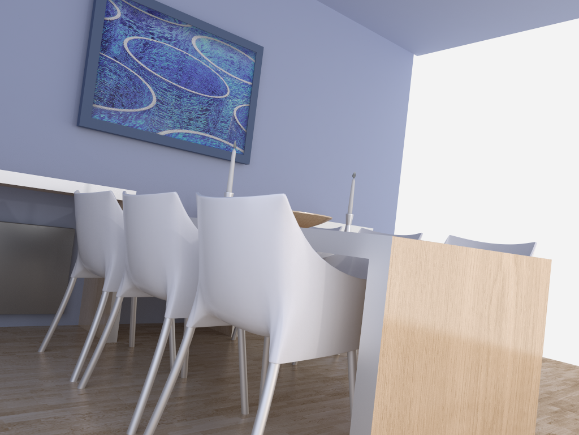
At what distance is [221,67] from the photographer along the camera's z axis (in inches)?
141

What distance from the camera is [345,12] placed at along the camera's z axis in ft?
14.4

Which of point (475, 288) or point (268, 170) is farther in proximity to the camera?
point (268, 170)

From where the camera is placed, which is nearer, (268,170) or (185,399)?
(185,399)

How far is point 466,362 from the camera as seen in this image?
156 centimetres

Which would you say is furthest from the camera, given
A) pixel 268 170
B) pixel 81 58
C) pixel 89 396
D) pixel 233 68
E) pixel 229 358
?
pixel 268 170

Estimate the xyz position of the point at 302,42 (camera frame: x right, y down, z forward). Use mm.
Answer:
(110, -1445, 4153)

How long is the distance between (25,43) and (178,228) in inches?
73.1

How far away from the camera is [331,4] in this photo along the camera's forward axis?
4.29 m

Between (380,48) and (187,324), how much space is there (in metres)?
3.95

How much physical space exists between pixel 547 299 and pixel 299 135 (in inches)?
103

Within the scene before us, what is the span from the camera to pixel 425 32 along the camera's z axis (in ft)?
15.1

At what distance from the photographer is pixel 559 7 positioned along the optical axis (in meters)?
3.89

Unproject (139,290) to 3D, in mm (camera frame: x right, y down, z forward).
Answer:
(-612, 300, 2052)

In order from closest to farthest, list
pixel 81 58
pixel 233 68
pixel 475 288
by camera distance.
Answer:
1. pixel 475 288
2. pixel 81 58
3. pixel 233 68

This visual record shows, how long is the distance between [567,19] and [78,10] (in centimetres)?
368

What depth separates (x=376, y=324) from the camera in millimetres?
1300

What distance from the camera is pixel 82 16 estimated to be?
9.87 feet

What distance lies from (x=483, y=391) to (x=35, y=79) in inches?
109

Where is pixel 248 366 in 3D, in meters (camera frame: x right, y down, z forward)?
(-0.21, 0.77, 2.58)

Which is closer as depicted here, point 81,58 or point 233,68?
point 81,58

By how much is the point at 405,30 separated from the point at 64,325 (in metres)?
3.75

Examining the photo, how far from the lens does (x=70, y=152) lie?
300 centimetres
